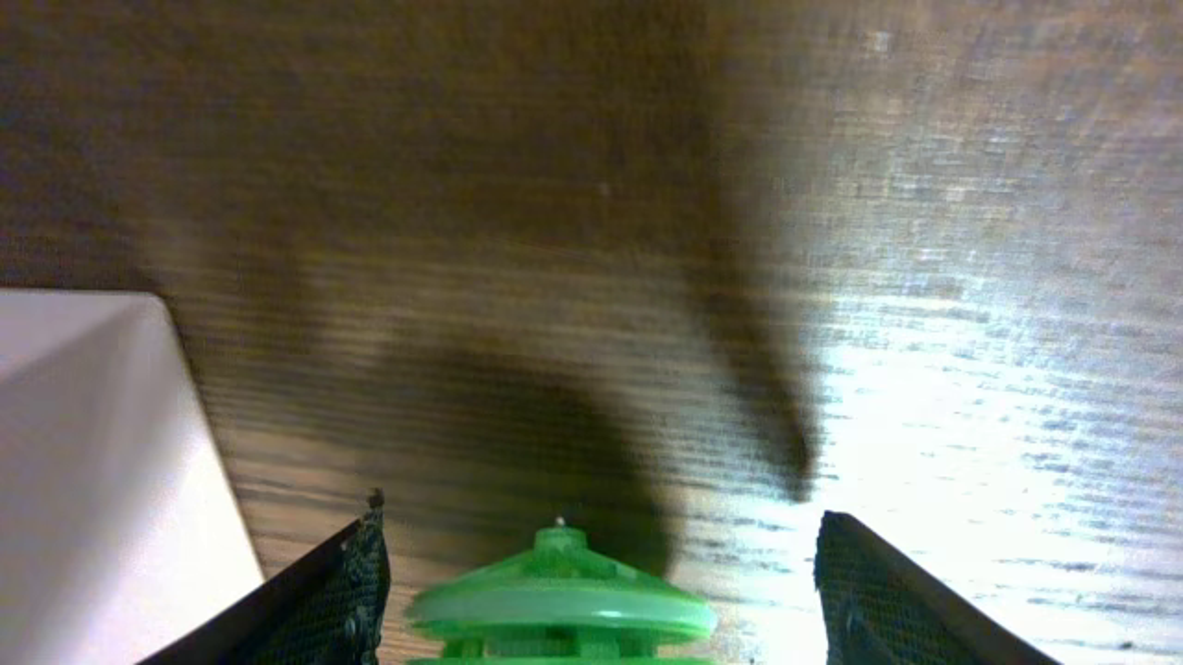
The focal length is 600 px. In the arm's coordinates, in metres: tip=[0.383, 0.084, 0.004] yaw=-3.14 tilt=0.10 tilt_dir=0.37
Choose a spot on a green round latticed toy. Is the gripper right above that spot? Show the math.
Green round latticed toy: at (557, 608)
Spot straight below the gripper: (584, 550)
Error right in the image ≈ -0.003 m
Error up in the image ≈ 0.004 m
Image right, in the arm's axes = (cos(yaw), sin(yaw)) = (cos(-3.14), sin(-3.14)) = (-1.000, -0.002)
Image up, in the arm's axes = (-sin(yaw), cos(yaw)) = (0.002, -1.000)
Move = error right × image right + error up × image up = -0.003 × (-1.000, -0.002) + 0.004 × (0.002, -1.000) = (0.003, -0.004) m
Target = tip + move = (0.383, 0.084) + (0.003, -0.004) = (0.386, 0.080) m
Length of the move = √(0.003² + (-0.004)²) = 0.005 m
Lined up (within 0.02 m)? 0.005 < 0.02, so yes
